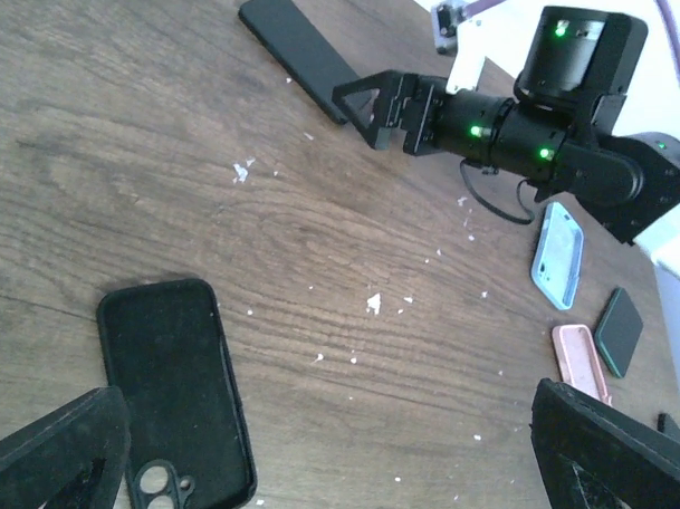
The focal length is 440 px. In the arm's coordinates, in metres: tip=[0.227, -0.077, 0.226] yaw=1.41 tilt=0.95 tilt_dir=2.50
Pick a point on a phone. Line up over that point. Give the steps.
Phone: pixel (190, 466)
Going straight down, the gripper lands at: (141, 418)
Gap right in the image ≈ 0.033 m
Gap up in the image ≈ -0.029 m
Image right, in the arm's axes = (cos(yaw), sin(yaw)) = (cos(1.41), sin(1.41)) = (0.160, 0.987)
Image up, in the arm's axes = (-sin(yaw), cos(yaw)) = (-0.987, 0.160)
Move = gap right · image right + gap up · image up = 0.033 · (0.160, 0.987) + (-0.029) · (-0.987, 0.160) = (0.034, 0.028) m
Target = tip + move = (0.227, -0.077) + (0.034, 0.028) = (0.261, -0.049) m
Length of the move = √(0.034² + 0.028²) = 0.044 m
Lined up already (within 0.02 m)? 0.044 ≥ 0.02, so no
